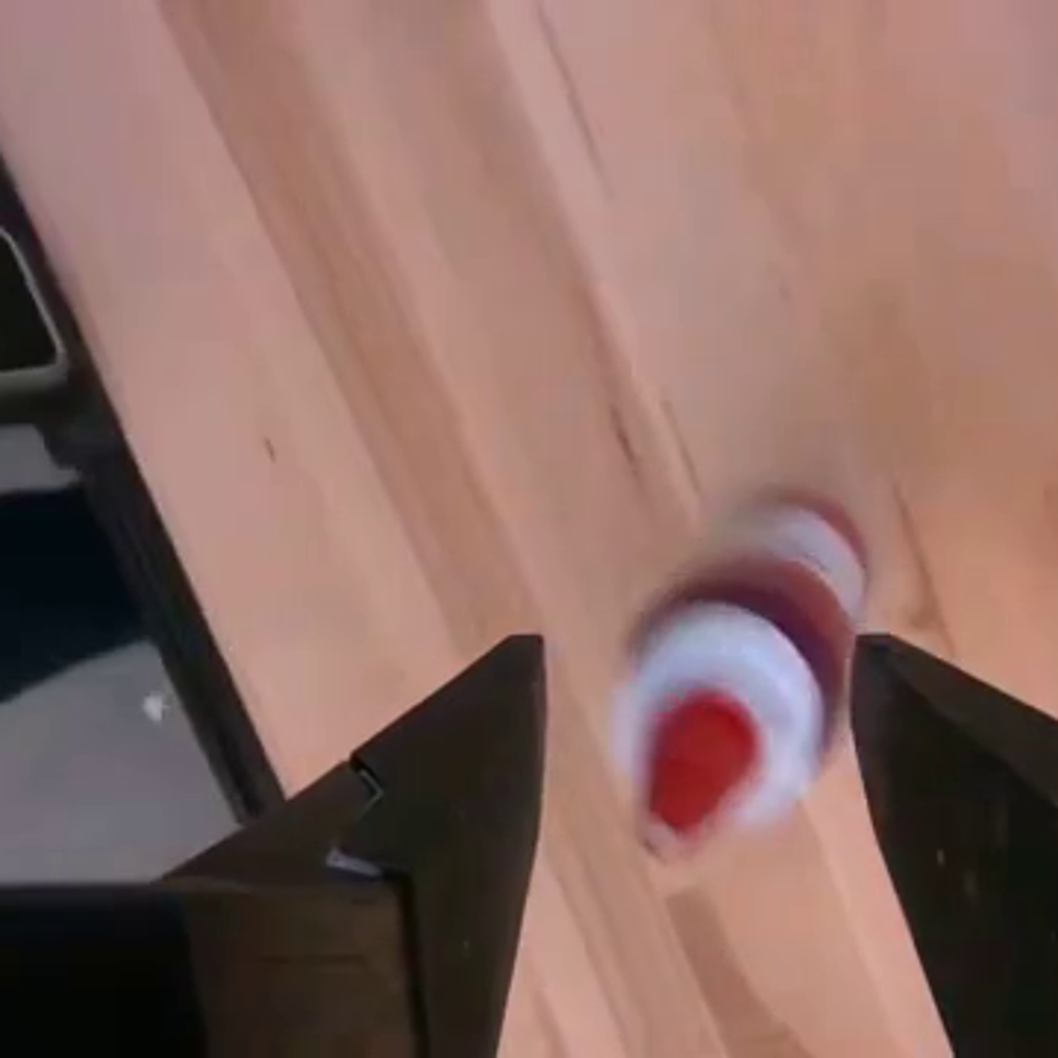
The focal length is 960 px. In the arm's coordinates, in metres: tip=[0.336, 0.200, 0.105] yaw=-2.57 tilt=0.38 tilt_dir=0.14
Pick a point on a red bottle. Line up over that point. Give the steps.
Red bottle: pixel (733, 692)
Going straight down, the gripper lands at: (756, 637)
Gap right in the image: about -0.002 m
Gap up in the image: about -0.006 m
Image right, in the arm's axes = (cos(yaw), sin(yaw)) = (cos(-2.57), sin(-2.57)) = (-0.841, -0.541)
Image up, in the arm's axes = (-sin(yaw), cos(yaw)) = (0.541, -0.841)
Move = gap right * image right + gap up * image up = -0.002 * (-0.841, -0.541) + (-0.006) * (0.541, -0.841) = (-0.002, 0.006) m
Goal = tip + move = (0.336, 0.200) + (-0.002, 0.006) = (0.334, 0.206) m
Distance to move = sqrt((-0.002)^2 + 0.006^2) = 0.006 m
Lined up to begin with (within 0.02 m)? 0.006 < 0.02, so yes
